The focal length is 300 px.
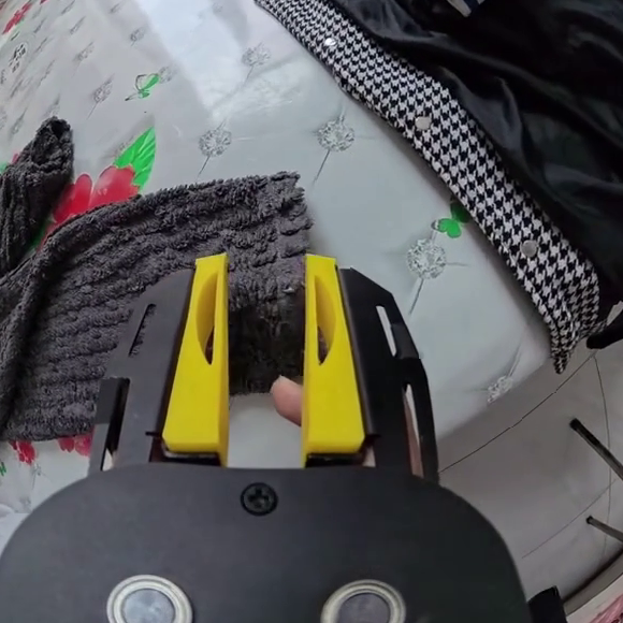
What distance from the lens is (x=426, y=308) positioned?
27.5cm

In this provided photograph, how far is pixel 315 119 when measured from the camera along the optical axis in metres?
0.280

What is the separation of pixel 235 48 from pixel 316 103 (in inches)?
5.91

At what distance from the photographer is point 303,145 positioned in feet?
0.926

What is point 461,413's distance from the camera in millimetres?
275

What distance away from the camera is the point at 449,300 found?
0.273m

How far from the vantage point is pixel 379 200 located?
27.7 centimetres

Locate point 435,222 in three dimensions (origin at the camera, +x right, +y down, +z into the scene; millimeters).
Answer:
(121, -80, 272)

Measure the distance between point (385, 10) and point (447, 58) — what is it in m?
0.103

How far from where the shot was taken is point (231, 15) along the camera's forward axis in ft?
0.932

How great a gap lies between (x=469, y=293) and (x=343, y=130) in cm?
20.4

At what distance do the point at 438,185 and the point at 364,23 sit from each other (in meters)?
0.202

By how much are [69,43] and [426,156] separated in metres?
0.718

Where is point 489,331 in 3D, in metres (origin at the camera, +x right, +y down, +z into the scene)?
(0.171, 0.023, 0.270)

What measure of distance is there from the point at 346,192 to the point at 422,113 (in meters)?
0.111

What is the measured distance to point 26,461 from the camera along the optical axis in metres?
0.348

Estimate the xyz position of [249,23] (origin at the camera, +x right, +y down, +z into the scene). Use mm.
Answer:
(-64, -386, 282)

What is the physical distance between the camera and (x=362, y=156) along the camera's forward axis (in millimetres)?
277
